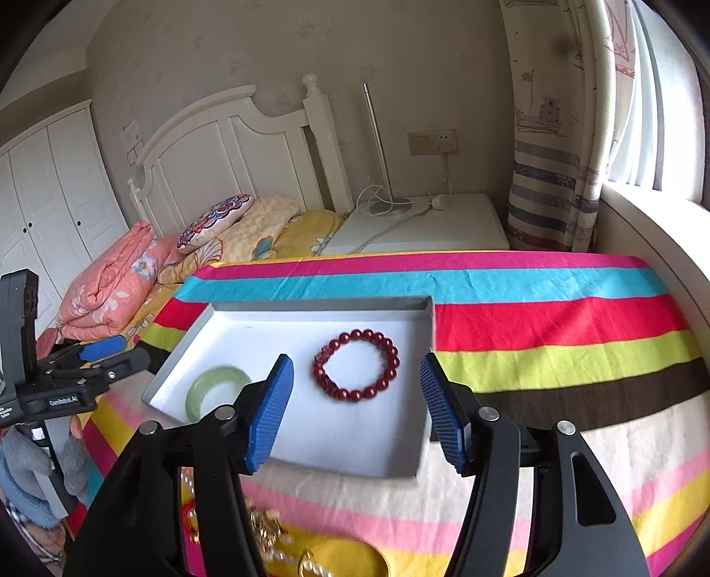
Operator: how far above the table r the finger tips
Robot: 9.1 cm
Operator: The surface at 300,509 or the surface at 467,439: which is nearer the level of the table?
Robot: The surface at 300,509
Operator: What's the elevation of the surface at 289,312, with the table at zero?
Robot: 1.6 cm
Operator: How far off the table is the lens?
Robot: 19.6 cm
